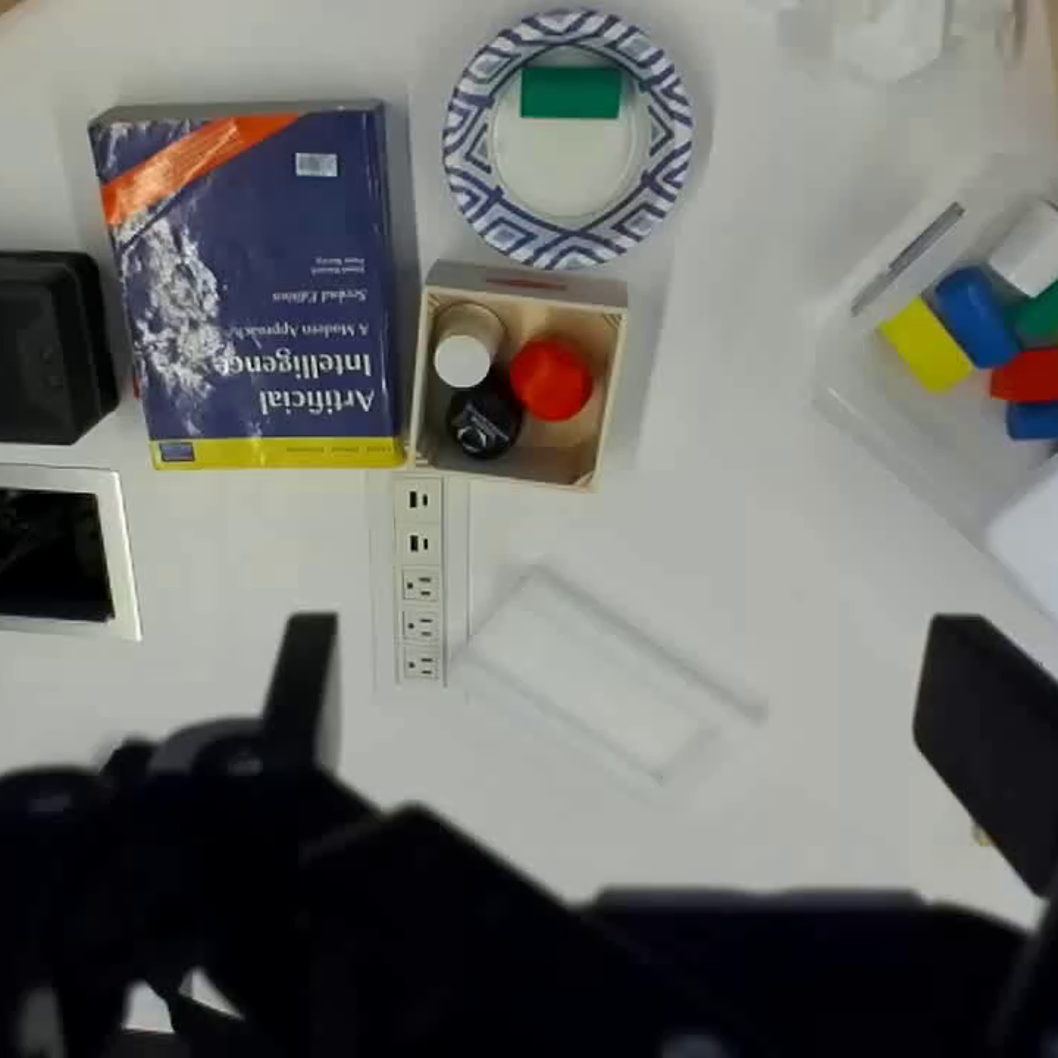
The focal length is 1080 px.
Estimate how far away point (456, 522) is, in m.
0.82
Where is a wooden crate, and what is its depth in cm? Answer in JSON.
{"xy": [597, 400], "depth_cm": 74.5}
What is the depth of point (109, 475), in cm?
84.2
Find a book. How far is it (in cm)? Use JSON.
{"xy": [254, 293], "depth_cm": 70.7}
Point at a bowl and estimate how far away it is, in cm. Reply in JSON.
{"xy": [476, 138], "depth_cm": 67.1}
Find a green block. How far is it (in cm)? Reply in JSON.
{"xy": [572, 93], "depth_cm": 64.0}
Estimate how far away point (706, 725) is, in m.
0.88
